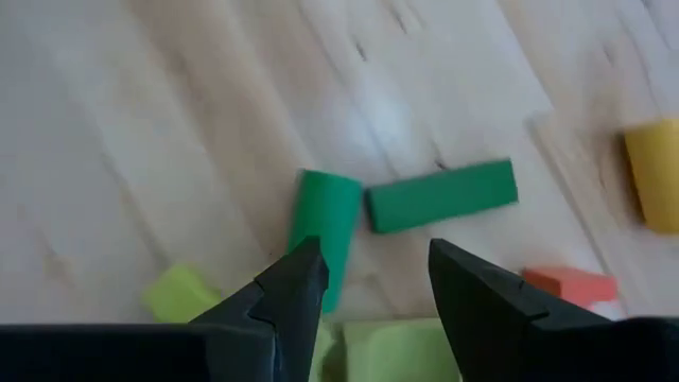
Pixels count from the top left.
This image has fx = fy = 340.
Query: Quick check: width of the green bar at (416,202)? Round it.
Result: 0.02m
Query: how long is the thing, the green bar at (416,202)
Options: 0.12m | 0.08m
Result: 0.08m
Query: I'm wondering how far the green cylinder at (329,195) is from the green bar at (416,202).
Options: 0.03m | 0.04m
Result: 0.04m
